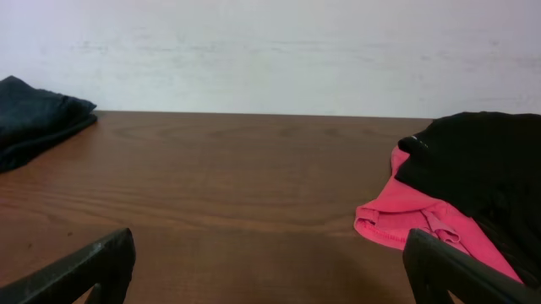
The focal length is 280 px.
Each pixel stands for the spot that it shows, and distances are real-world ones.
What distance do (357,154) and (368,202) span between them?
12.2 cm

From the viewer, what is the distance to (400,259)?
29.2cm

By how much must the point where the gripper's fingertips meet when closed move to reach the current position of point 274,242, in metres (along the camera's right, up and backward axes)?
(0.007, -0.070, -0.218)

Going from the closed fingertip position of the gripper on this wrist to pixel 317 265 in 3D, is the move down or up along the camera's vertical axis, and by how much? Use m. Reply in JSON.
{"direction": "down", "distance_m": 0.086}

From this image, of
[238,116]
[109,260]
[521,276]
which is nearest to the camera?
[109,260]

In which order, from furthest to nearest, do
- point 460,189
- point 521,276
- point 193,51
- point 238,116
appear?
point 238,116 > point 193,51 > point 460,189 > point 521,276

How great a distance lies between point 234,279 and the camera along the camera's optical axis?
274 millimetres

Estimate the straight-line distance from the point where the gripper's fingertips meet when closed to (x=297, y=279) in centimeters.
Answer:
20.4

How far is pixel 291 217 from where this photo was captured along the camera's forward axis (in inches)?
13.66

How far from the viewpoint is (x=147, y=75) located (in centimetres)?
57.7

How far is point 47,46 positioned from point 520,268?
32.74 inches

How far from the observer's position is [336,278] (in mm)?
274

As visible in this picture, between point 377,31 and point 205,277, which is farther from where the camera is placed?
point 377,31

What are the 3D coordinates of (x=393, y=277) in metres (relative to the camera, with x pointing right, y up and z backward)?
(0.126, -0.128, -0.274)

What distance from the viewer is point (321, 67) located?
0.542m

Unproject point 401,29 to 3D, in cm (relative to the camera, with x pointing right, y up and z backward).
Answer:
(24.4, 22.2, -49.5)

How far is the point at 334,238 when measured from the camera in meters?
0.317

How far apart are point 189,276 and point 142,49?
0.464m

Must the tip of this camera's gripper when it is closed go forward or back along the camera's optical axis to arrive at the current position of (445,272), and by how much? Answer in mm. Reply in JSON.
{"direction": "back", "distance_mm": 21}

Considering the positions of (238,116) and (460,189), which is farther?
(238,116)

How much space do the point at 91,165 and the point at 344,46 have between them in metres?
0.493

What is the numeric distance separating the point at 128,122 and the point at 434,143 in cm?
57.8

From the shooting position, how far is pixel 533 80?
523 millimetres

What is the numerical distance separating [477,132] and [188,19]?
0.538 metres

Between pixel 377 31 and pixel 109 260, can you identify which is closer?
pixel 109 260

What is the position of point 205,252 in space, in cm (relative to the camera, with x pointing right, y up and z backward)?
(-6.9, -11.2, -30.2)

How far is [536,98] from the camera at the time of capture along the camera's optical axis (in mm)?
541
